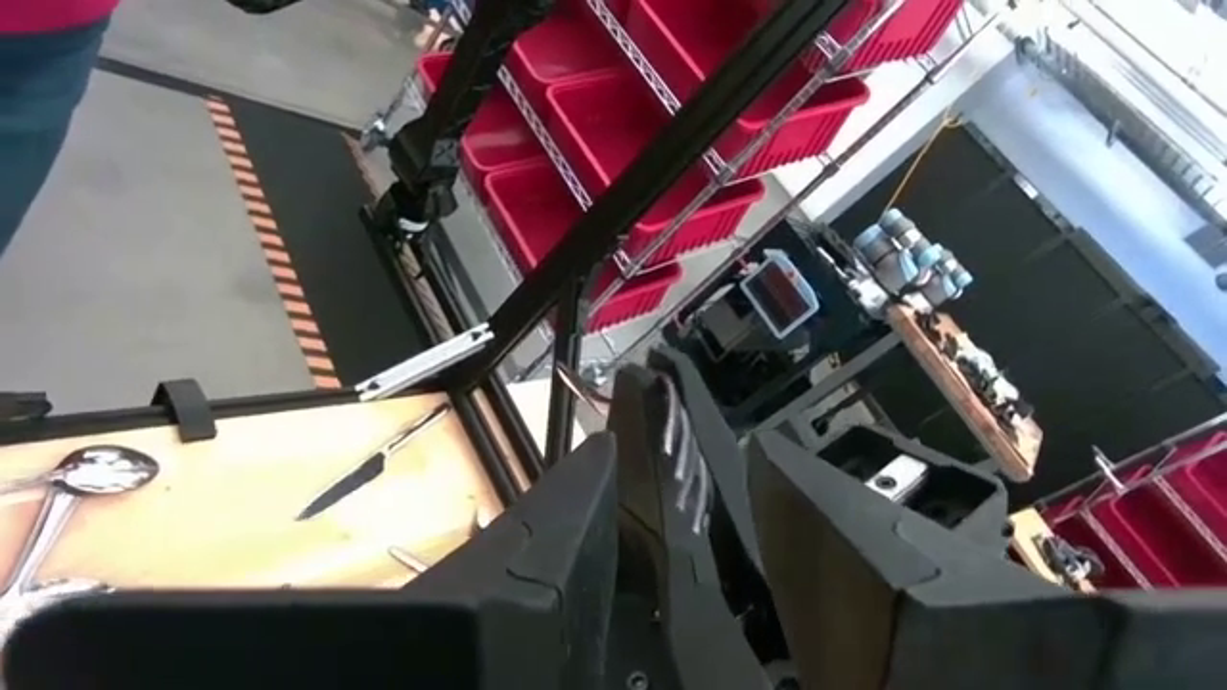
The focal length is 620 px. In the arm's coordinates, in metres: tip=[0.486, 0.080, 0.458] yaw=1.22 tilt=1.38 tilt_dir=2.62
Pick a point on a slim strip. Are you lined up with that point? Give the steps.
Slim strip: at (677, 464)
Going straight down, the gripper lands: below the picture
Gap right in the picture ≈ 0.015 m
Gap up in the picture ≈ 0.016 m
Picture right, in the arm's axes = (cos(yaw), sin(yaw)) = (cos(1.22), sin(1.22)) = (0.344, 0.939)
Picture up, in the arm's axes = (-sin(yaw), cos(yaw)) = (-0.939, 0.344)
Move = gap right × picture right + gap up × picture up = 0.015 × (0.344, 0.939) + 0.016 × (-0.939, 0.344) = (-0.010, 0.020) m
Goal = tip + move = (0.486, 0.080) + (-0.010, 0.020) = (0.476, 0.100) m
Length of the move = √((-0.010)² + 0.020²) = 0.022 m
Lined up (within 0.02 m)? 0.022 ≥ 0.02, so no
